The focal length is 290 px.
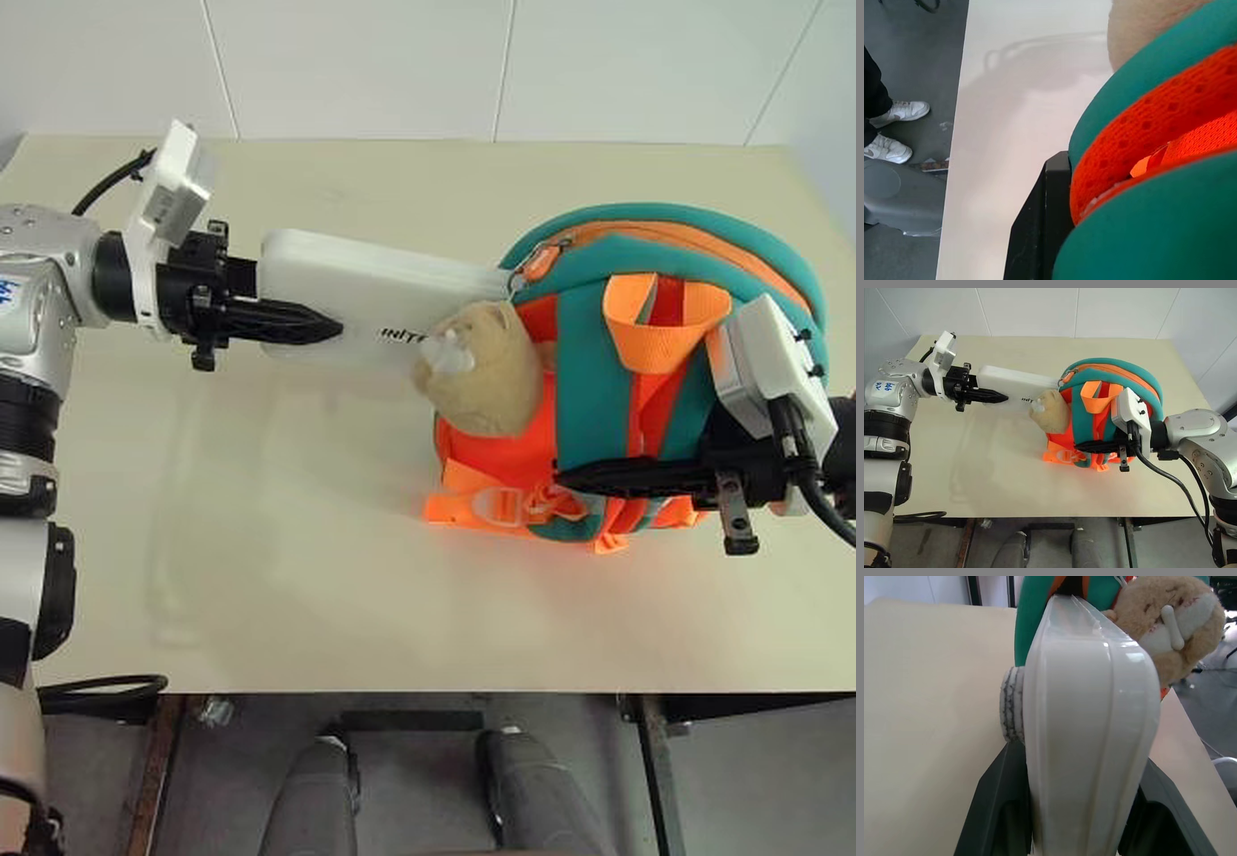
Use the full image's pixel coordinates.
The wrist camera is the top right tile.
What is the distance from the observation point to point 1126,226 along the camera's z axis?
0.174ft

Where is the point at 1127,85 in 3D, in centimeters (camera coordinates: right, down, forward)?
(1.6, -1.1, 5.9)

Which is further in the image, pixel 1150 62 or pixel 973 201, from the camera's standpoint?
pixel 973 201

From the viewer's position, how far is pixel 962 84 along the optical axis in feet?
1.10

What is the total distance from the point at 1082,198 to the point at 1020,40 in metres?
0.35

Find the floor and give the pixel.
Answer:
[905, 44]

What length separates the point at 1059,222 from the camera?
0.208 ft

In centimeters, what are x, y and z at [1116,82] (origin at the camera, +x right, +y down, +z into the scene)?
(1.4, -1.2, 6.2)

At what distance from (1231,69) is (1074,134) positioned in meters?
0.04

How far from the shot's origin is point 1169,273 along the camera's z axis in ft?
0.16

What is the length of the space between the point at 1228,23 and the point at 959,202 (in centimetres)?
24.3

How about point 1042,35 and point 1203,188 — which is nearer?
point 1203,188

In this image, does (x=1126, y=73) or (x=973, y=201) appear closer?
(x=1126, y=73)

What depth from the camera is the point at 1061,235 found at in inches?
2.46

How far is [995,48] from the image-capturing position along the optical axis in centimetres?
37.2

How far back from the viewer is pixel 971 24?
0.41 metres

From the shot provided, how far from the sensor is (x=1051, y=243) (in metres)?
0.06

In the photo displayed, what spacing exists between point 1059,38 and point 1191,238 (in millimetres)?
364
